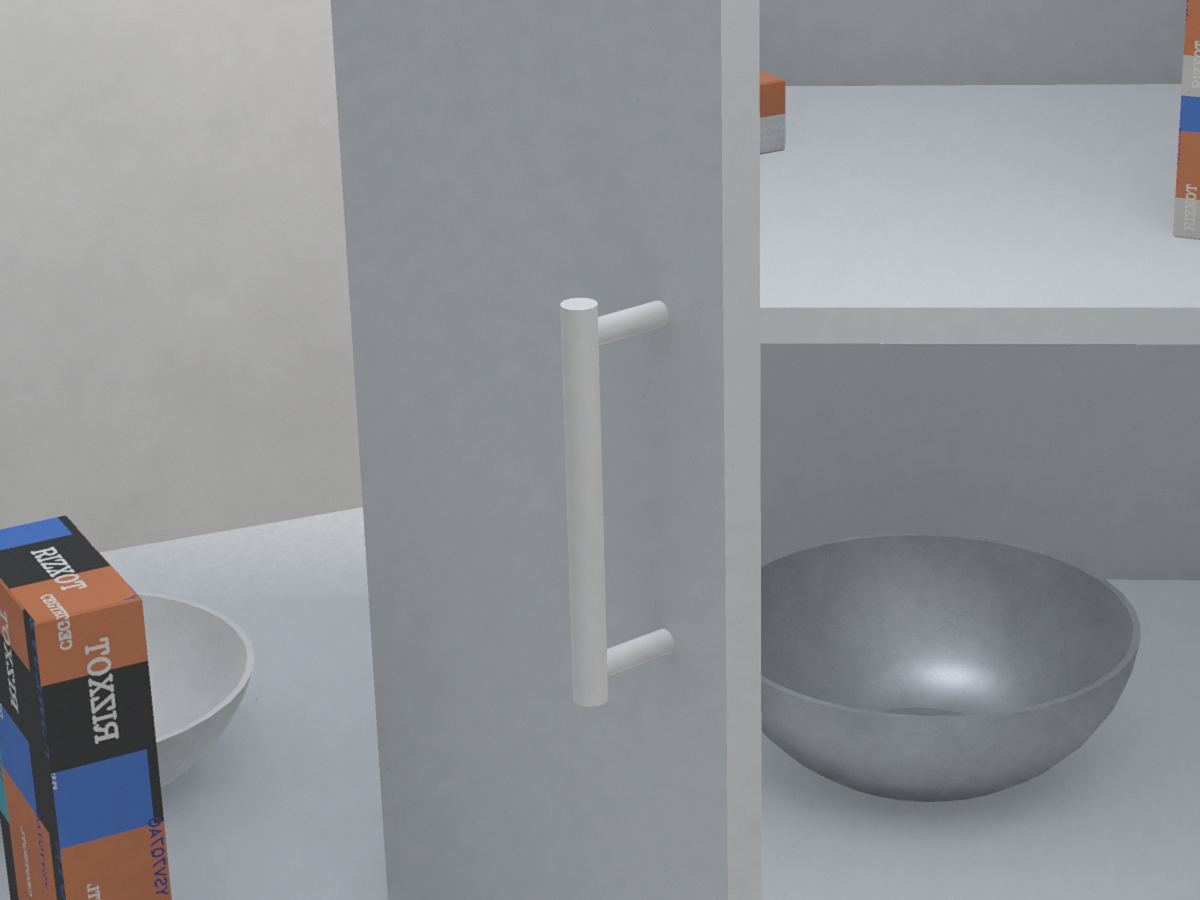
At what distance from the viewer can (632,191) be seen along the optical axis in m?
0.791

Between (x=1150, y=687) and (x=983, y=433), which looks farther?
(x=983, y=433)

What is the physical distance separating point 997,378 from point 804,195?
0.240 m

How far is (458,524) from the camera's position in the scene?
919 millimetres

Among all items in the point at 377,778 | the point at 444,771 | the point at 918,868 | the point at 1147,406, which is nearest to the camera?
the point at 444,771

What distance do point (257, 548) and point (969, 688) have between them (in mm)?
405

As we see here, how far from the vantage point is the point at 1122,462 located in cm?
127.8

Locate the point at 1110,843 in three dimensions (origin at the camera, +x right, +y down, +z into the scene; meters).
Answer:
(0.204, 0.158, 1.074)

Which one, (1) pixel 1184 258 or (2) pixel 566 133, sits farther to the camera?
(1) pixel 1184 258

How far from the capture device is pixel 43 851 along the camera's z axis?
1.003 m

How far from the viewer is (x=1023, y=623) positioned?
1.184m

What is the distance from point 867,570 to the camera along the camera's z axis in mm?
1201

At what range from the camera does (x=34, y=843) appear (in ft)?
3.328

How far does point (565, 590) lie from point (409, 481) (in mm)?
91

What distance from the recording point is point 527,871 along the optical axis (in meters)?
0.941

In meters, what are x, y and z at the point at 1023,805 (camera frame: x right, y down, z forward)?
(0.174, 0.146, 1.103)

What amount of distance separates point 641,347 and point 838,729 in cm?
29.6
